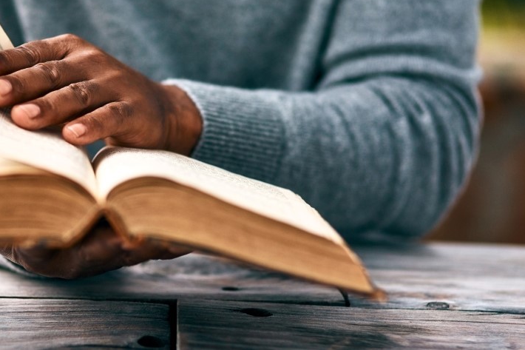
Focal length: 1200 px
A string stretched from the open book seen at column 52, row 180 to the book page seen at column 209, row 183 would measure 10.2 centimetres.
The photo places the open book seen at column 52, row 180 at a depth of 71.9 centimetres.
